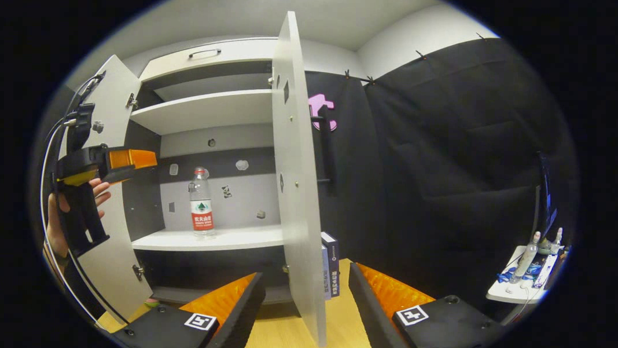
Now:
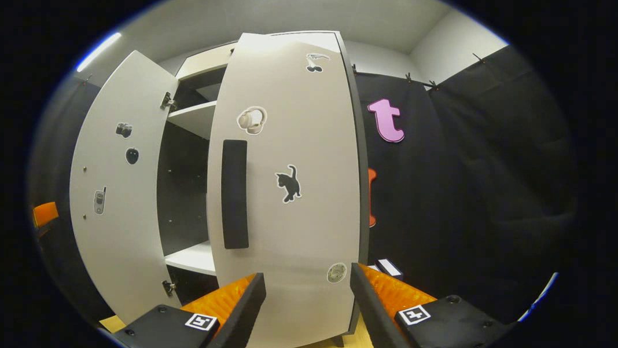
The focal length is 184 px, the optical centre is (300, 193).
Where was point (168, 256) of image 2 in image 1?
[134, 241]
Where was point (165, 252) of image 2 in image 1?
[131, 237]
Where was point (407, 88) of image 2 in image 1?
[343, 84]
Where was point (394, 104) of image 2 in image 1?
[329, 98]
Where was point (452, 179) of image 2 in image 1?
[383, 162]
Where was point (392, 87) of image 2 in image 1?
[329, 83]
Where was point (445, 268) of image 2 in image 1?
[386, 241]
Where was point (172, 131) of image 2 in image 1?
[133, 128]
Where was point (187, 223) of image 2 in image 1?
[145, 210]
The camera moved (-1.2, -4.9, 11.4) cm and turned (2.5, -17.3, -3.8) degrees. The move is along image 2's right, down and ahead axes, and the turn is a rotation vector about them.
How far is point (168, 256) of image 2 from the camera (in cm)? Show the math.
Same point in image 1: (134, 241)
Lens distortion: too large to triangulate
Depth ≈ 42.8 cm
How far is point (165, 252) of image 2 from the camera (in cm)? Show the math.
Same point in image 1: (131, 237)
Lens distortion: too large to triangulate
Depth ≈ 42.4 cm
